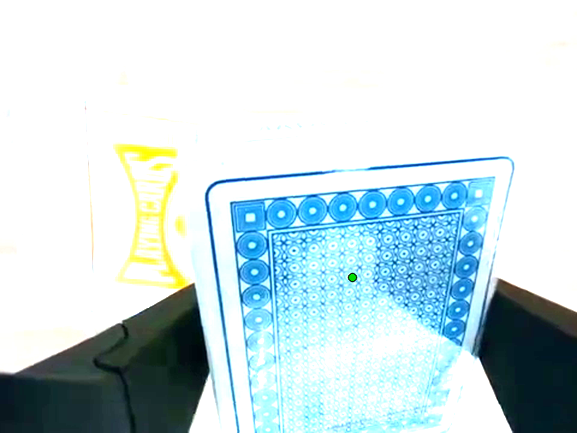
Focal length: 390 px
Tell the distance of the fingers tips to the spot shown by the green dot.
The fingertips are 33 millimetres from the spot shown by the green dot.
